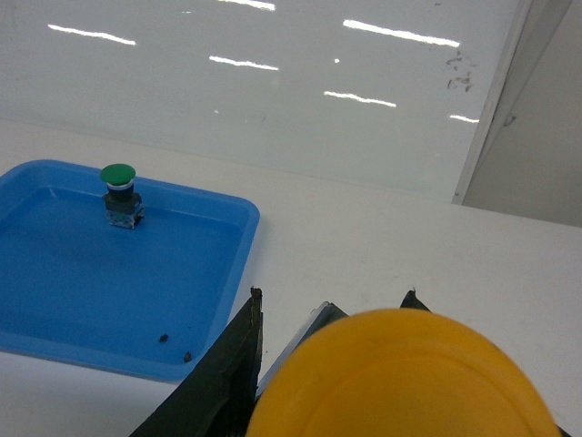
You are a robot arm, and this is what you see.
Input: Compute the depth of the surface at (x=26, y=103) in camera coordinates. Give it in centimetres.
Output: Depth: 62 centimetres.
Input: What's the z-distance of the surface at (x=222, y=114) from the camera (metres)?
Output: It's roughly 0.61 metres from the lens.
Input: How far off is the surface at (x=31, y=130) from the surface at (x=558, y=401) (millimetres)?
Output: ~823 millimetres
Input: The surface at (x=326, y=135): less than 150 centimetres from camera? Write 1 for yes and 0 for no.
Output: 1
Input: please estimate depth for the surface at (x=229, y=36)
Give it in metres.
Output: 0.57 metres, roughly.
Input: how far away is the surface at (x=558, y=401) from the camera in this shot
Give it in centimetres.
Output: The depth is 38 centimetres.
